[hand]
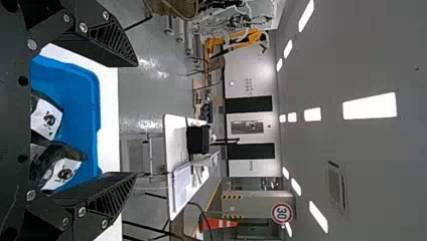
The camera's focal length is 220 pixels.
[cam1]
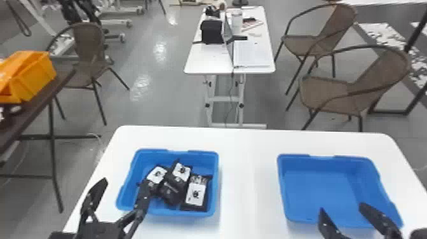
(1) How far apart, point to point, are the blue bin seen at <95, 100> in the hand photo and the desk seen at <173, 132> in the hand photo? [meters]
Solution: 0.89m
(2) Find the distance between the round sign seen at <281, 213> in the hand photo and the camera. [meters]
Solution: 4.88m
